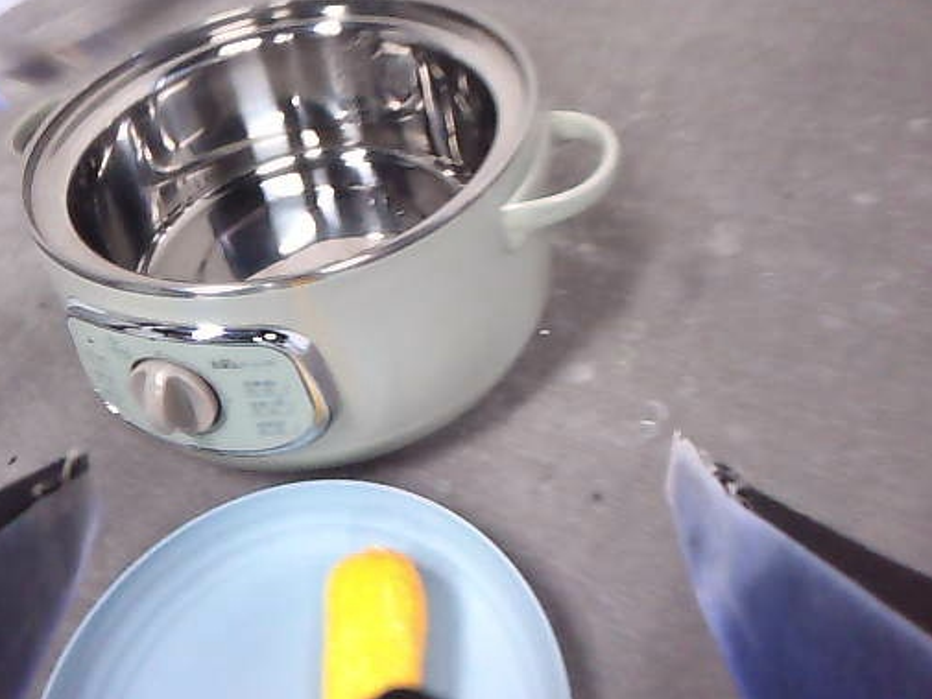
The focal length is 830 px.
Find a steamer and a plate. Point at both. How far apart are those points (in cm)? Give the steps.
Steamer: at (410, 338), depth: about 33.8 cm
Plate: at (191, 648), depth: about 34.7 cm
Difference in the image plane: about 15.8 cm
Depth difference = 34.7 - 33.8 = 0.9 cm
Distance = sqrt(difference in the image plane^2 + depth difference^2) = sqrt(15.8^2 + 0.9^2) = 15.8 cm
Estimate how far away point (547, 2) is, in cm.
69.9
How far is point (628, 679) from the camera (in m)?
0.32
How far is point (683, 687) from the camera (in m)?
0.31
